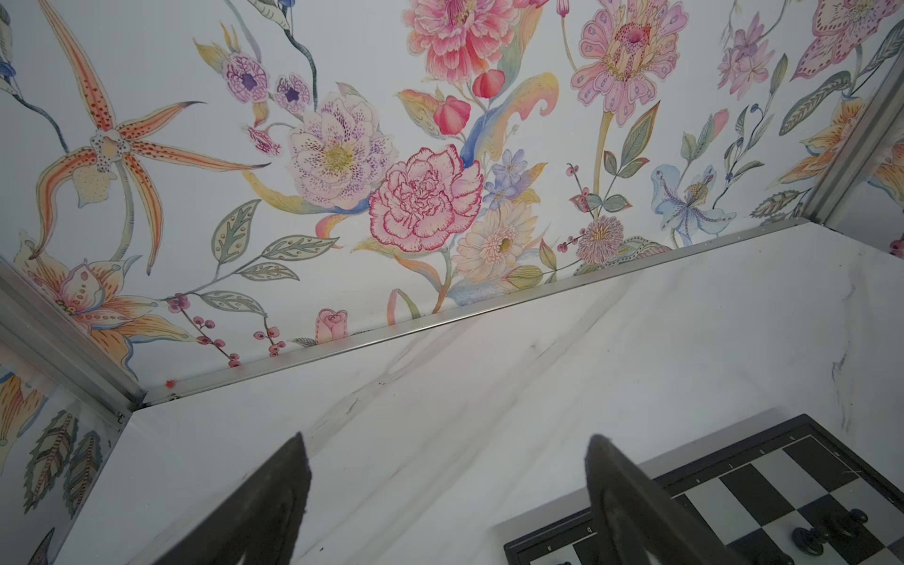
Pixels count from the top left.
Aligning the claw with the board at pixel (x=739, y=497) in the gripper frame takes 24.3cm right and 18.4cm down.
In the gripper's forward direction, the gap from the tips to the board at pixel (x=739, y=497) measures 9.2cm.
